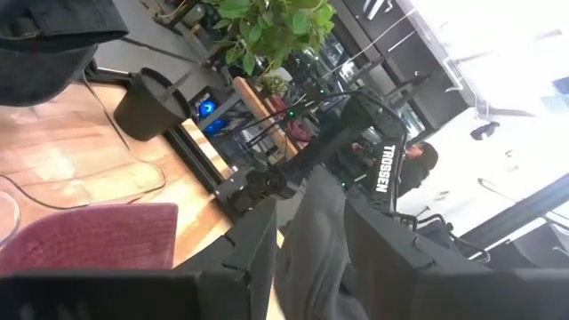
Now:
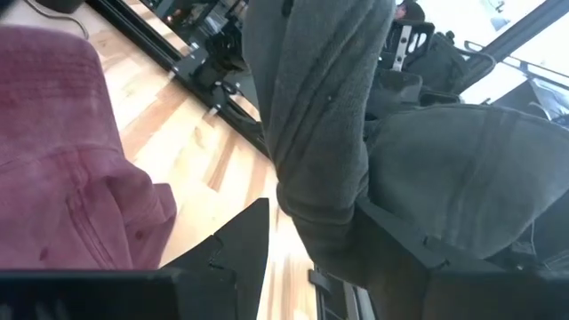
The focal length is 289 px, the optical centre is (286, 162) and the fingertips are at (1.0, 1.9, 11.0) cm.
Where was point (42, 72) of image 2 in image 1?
[142, 238]
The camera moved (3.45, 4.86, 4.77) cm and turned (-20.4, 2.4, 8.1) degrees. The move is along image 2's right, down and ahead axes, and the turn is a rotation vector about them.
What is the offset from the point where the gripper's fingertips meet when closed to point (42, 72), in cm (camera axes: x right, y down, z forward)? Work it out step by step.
Match in image 1: (142, 238)
Lens distortion: small
Corrected for the turn = (142, 238) rotated by (20.4, -2.4, -8.1) degrees = (138, 154)
Disparity in x = 138 - 42 = 96 px
Pixels from centre = 138 - 286 = -148 px
Depth = (focal length * move right - pixels from centre * move ahead) / disparity = (289 * 3.45 - (-148) * 4.77) / 96 = (997.05 - (-705.96)) / 96 = 1703.01 / 96 = 17.7 cm
Right of the camera ~ -15.2 cm
Down from the camera ~ -5.6 cm
From the fingertips = (right, down, depth) - fingertips = (-15.2, -5.6, 17.7) - (1.0, 1.9, 11.0) = (-16.2, -7.5, 6.7) cm
Between the fingers? no
